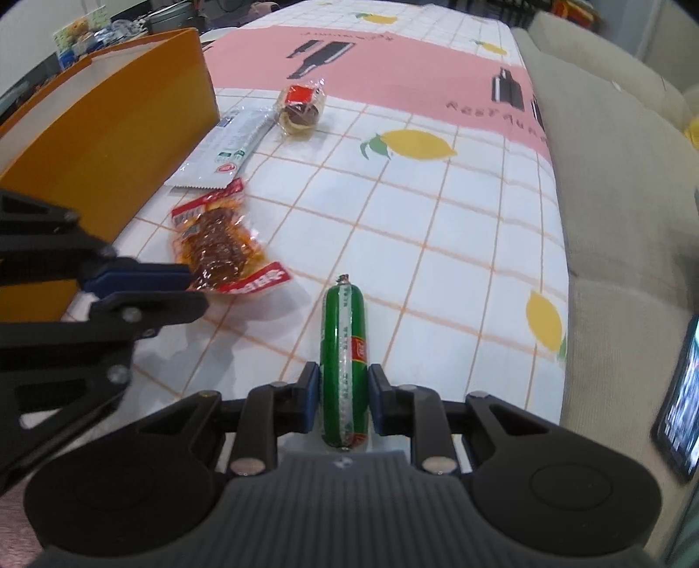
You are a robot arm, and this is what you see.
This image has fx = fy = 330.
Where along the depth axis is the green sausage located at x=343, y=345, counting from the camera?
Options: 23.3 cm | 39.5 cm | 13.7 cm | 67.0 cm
13.7 cm
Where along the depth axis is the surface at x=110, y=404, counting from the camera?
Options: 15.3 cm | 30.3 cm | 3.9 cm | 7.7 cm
7.7 cm
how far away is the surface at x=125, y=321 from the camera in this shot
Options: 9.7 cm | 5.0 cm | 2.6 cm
9.7 cm
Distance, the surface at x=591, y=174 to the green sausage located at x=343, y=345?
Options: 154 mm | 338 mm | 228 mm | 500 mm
338 mm
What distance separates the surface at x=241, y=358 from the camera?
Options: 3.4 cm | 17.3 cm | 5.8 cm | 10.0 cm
17.3 cm
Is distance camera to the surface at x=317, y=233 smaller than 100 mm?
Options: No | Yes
No
